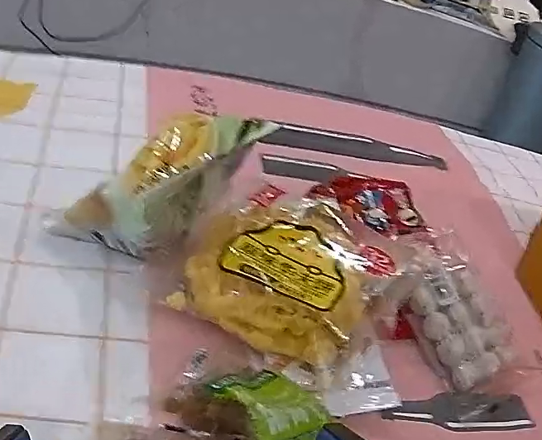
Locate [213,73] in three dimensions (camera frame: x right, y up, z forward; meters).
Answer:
(-0.142, 0.383, 1.571)

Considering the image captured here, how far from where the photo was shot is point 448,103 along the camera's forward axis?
1712mm

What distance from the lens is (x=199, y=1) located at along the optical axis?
1441mm

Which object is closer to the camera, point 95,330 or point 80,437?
point 80,437

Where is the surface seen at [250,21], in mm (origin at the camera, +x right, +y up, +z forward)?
(-40, 497, 1494)

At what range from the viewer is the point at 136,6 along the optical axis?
1.421m

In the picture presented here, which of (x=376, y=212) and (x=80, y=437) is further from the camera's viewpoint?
(x=376, y=212)

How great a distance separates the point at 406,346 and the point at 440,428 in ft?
0.175

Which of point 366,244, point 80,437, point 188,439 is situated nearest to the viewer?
point 188,439

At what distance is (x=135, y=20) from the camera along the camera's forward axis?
1443 millimetres

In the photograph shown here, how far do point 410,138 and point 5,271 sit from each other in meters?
0.387

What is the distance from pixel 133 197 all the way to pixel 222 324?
0.072 metres

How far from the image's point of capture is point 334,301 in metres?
0.272

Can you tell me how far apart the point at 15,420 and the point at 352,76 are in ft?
4.949

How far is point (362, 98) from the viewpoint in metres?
1.668

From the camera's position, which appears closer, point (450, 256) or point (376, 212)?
point (450, 256)

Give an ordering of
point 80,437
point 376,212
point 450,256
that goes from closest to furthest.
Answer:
point 80,437 → point 450,256 → point 376,212

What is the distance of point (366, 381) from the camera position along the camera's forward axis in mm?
286

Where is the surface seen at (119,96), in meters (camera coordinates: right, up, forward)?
(-0.118, 0.101, 0.478)

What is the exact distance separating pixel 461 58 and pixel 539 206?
1208 millimetres

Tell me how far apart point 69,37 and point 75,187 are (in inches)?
47.86

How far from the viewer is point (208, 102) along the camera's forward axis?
504mm

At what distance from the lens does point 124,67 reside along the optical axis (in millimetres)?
525
